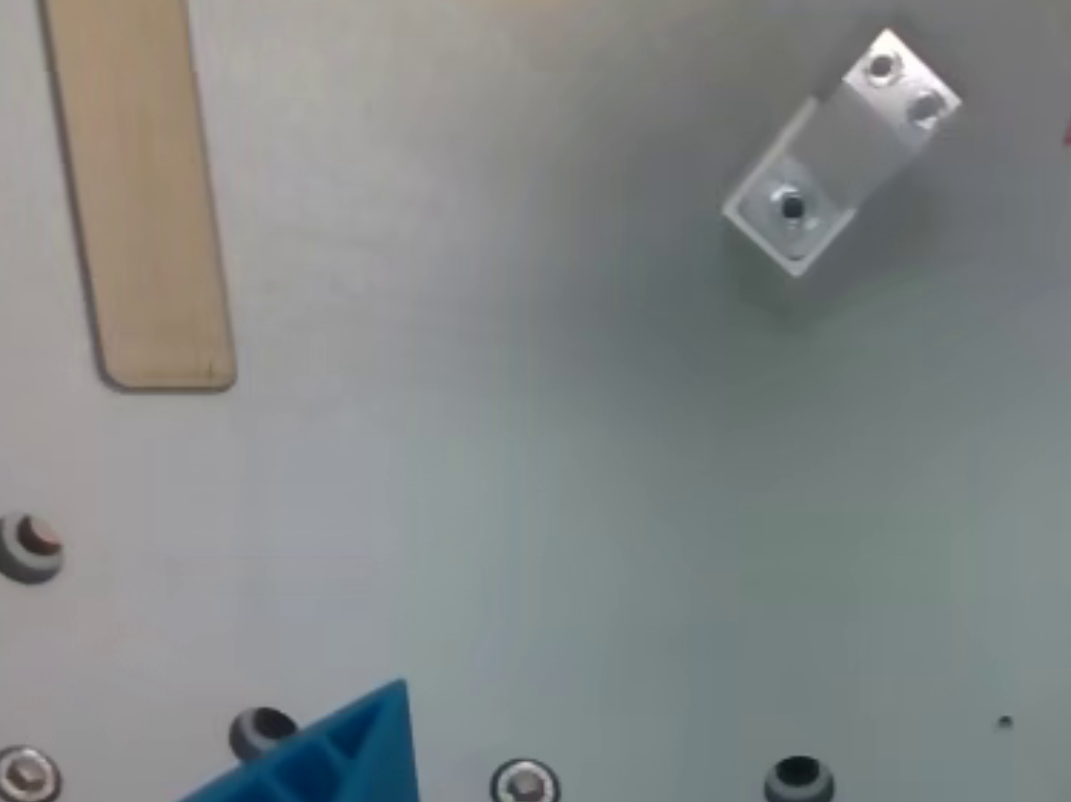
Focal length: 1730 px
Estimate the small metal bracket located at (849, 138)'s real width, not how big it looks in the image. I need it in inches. about 0.9in
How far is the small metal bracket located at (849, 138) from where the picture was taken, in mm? about 354mm
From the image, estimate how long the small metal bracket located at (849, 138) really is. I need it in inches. about 2.0in
